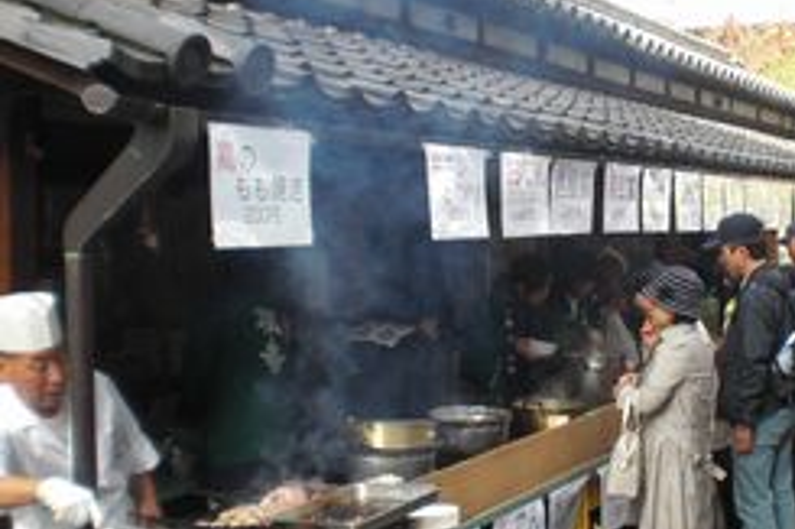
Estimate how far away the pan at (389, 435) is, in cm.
480.0
